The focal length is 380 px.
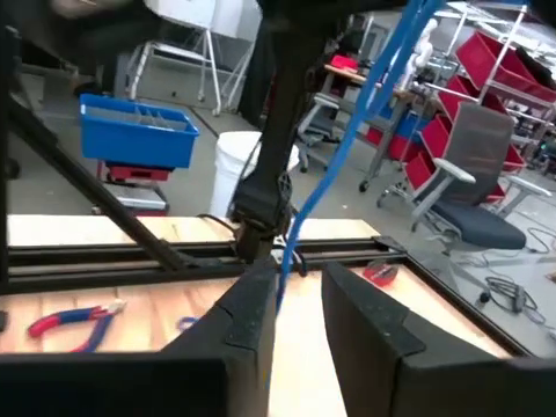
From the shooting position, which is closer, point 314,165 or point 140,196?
point 140,196

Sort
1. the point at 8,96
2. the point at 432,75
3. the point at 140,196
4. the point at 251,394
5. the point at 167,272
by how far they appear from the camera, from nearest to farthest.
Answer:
the point at 251,394
the point at 8,96
the point at 167,272
the point at 140,196
the point at 432,75

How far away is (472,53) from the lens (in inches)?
111.26

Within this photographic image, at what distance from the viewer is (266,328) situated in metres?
0.07

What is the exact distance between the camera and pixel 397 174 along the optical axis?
3.72m

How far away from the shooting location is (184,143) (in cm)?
186.4

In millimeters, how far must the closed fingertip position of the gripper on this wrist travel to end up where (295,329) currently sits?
442

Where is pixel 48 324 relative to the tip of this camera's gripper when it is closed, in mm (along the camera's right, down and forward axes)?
(-260, 109, 291)

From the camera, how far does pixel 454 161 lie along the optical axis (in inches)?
85.97

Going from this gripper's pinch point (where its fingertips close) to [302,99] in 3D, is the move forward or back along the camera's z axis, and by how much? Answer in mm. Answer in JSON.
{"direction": "forward", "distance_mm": 377}

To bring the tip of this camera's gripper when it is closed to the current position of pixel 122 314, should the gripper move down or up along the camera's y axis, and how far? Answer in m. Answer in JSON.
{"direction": "down", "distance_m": 0.112}

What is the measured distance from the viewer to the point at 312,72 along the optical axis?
470 millimetres

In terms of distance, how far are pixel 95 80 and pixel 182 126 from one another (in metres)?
1.23

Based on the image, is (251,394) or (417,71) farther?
(417,71)

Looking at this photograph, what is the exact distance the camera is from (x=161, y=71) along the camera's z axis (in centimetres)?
454.2

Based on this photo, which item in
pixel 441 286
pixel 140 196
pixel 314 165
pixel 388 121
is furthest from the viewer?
pixel 314 165

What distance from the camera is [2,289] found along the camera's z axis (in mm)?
417

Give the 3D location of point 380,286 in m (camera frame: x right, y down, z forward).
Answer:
(0.189, 0.145, 0.699)

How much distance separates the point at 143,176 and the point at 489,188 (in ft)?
6.75

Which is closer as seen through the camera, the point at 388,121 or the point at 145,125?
the point at 145,125

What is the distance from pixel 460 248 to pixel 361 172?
2059 mm

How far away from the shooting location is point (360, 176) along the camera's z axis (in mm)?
3971

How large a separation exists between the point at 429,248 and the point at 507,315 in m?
0.63

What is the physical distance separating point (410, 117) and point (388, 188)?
654 millimetres

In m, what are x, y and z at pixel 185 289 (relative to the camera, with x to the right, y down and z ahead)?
(-0.132, 0.115, 0.529)

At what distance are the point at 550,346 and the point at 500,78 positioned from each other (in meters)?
1.82

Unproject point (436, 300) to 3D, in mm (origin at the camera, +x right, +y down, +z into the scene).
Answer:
(295, 172, 708)
